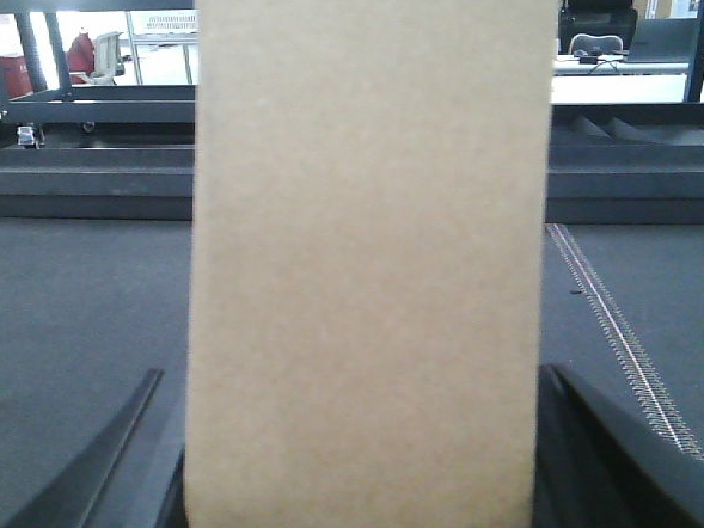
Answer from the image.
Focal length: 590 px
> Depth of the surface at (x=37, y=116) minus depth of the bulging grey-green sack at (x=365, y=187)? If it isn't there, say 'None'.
None
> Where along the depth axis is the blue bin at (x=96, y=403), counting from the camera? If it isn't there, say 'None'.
None
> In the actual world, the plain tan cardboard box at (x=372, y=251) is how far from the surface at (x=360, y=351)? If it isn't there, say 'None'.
approximately 14 millimeters
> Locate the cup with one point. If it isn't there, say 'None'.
None
